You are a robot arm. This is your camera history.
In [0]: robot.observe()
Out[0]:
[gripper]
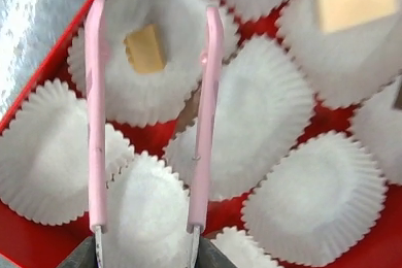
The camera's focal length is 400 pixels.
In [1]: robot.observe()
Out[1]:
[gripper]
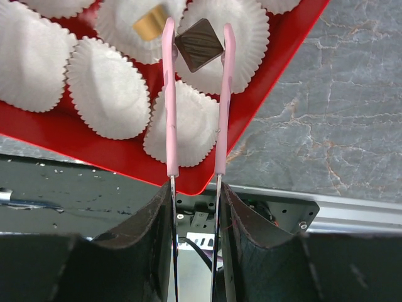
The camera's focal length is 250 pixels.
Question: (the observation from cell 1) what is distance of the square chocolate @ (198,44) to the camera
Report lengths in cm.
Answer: Close to 15.4 cm.

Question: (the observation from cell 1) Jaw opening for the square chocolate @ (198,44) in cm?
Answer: About 2.5 cm.

